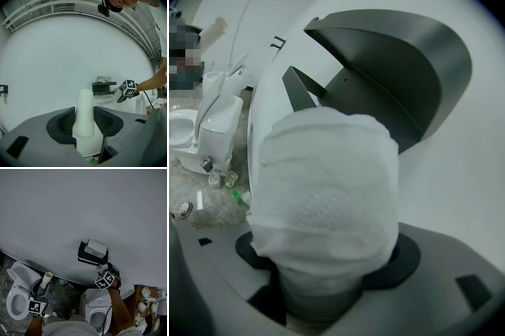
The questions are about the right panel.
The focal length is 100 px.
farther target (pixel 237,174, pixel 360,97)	Pixel 237,174
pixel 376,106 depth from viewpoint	4.3 inches
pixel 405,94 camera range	2.7 inches
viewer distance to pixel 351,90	5.0 inches
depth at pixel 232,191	18.5 inches
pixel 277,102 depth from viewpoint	12.3 inches
